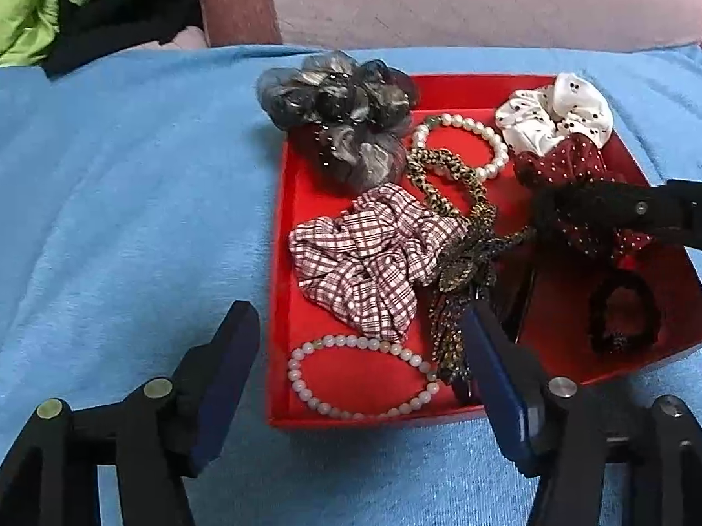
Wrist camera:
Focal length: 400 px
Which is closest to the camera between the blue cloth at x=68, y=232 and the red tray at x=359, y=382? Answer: the red tray
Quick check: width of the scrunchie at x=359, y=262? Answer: 6.5 cm
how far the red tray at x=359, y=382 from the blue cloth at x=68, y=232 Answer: 23.5 cm
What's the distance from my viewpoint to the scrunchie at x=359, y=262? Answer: 19.7 cm
